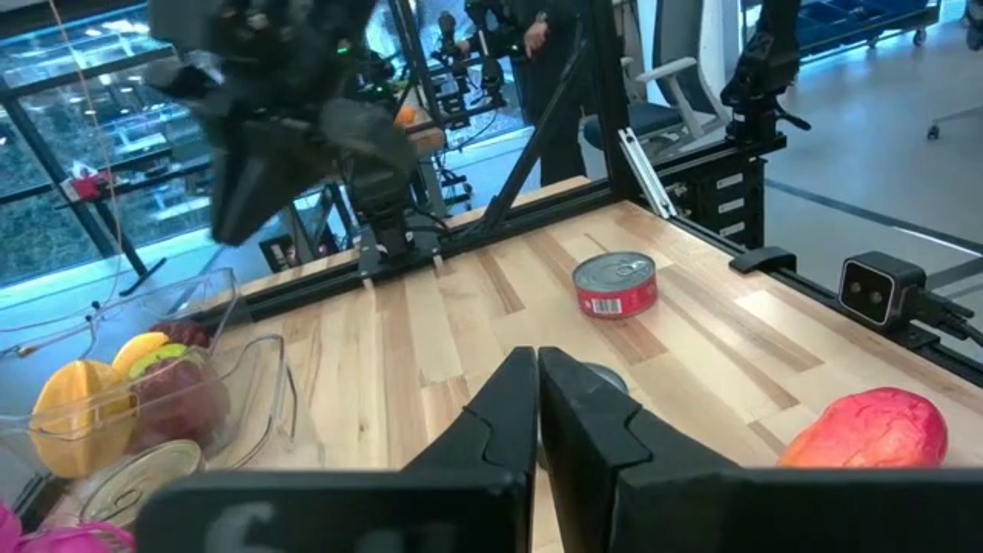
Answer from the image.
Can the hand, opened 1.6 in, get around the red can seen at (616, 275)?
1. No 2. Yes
1
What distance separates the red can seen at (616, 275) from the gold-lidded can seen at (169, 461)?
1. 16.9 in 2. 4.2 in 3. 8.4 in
1
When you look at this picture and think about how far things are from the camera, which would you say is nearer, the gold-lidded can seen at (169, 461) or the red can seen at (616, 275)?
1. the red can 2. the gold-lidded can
2
